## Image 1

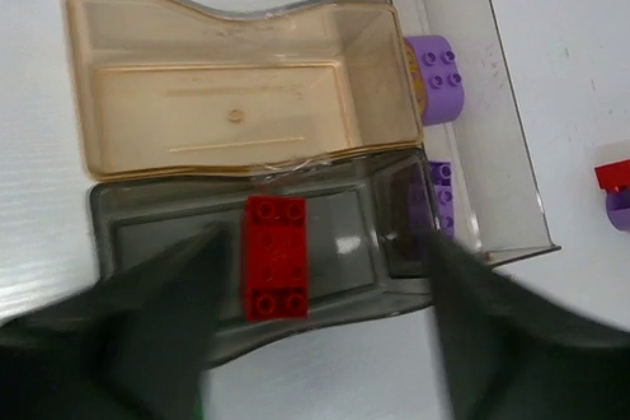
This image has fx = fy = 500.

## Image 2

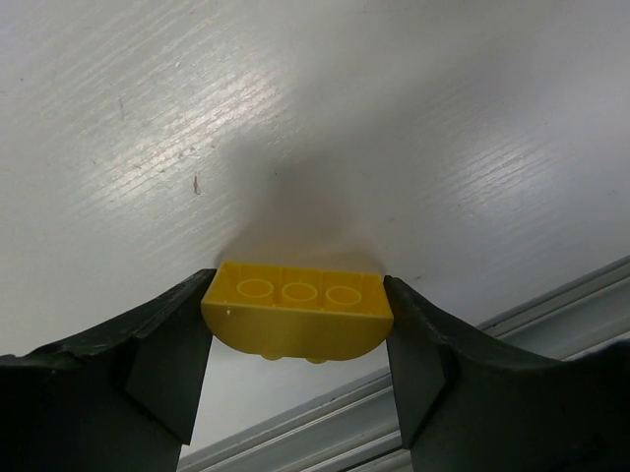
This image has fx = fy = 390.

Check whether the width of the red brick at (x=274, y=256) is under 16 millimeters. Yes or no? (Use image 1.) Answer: No
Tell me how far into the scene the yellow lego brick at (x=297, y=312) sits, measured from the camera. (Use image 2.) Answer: Roughly 119 millimeters.
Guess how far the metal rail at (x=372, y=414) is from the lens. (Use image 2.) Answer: Somewhere near 194 millimeters.
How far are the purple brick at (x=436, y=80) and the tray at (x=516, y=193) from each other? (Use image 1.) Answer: It's about 91 millimeters.
